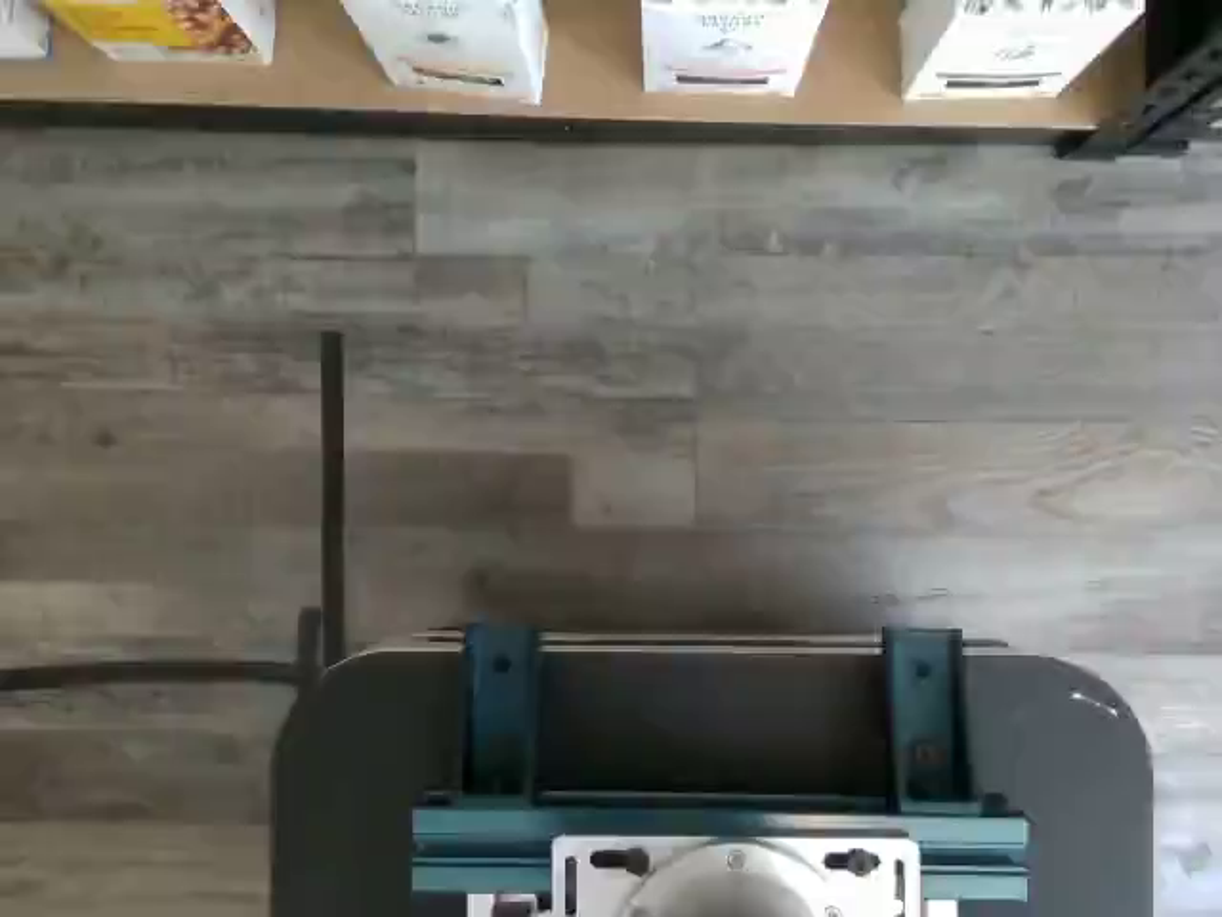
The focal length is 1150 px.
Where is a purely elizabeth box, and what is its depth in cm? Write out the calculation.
Location: (455, 46)
Edges: (371, 51), (545, 51)
Apparent size = 545 - 371 = 174 px
True size ≈ 12.8 cm
Depth = focal length * true size / apparent size = 1150 * 12.8 / 174 = 84.6 cm
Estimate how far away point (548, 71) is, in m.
0.923
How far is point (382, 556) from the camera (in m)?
0.992
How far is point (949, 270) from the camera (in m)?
0.986
